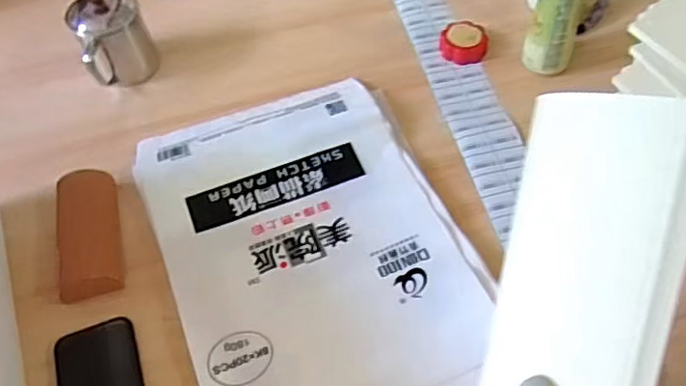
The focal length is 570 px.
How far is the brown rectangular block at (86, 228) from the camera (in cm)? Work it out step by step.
Opposite edges: (86, 168), (92, 298)
Physical size ≈ 14.6 cm
Size in pixels = √((92 − 86)² + (298 − 168)²) = 130 px
Depth = focal length × physical size ÷ size in pixels = 570 × 14.6 ÷ 130 = 64.0 cm
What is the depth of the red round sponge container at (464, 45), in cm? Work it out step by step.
Opposite edges: (438, 42), (489, 42)
Physical size ≈ 7.2 cm
Size in pixels = 489 − 438 = 51 px
Depth = focal length × physical size ÷ size in pixels = 570 × 7.2 ÷ 51 = 80.5 cm
